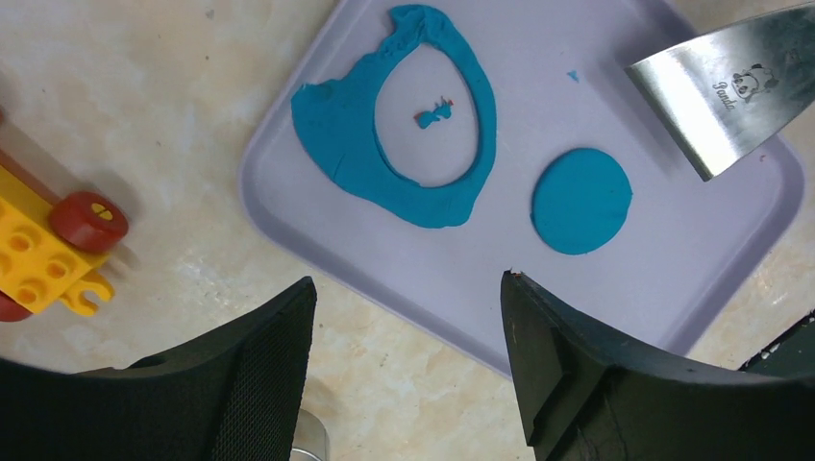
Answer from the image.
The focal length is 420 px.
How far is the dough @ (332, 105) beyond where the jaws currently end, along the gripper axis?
0.096 m

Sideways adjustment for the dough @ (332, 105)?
left: 0.040 m

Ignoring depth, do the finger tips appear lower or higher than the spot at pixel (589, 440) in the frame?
higher

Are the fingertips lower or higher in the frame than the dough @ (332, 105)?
lower

